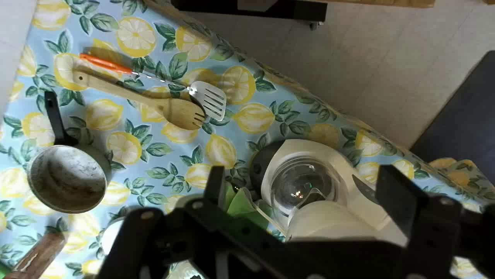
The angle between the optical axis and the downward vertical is 21°.
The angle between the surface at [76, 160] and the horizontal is 2°.
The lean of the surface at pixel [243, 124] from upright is 90°.
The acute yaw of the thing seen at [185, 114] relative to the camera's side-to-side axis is 25°.
